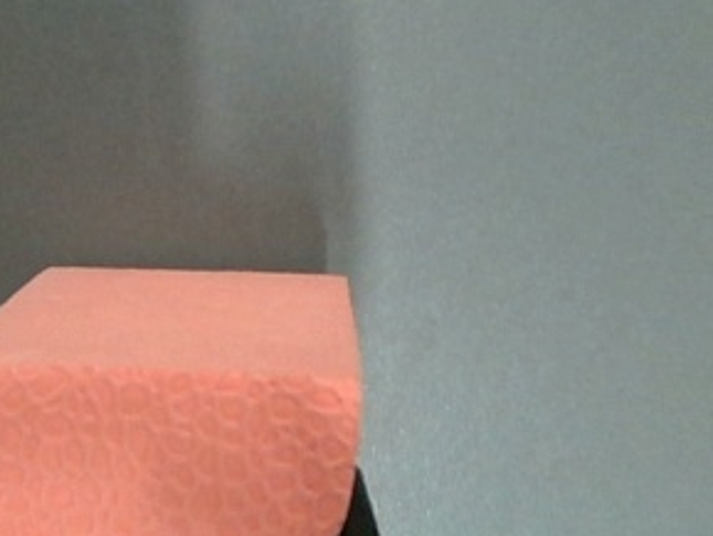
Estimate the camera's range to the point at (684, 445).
roughly 22 cm
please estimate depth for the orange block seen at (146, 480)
roughly 13 cm
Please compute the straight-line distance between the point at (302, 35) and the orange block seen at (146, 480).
roughly 10 cm
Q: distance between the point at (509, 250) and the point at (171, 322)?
roughly 9 cm
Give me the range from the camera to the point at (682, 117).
roughly 21 cm
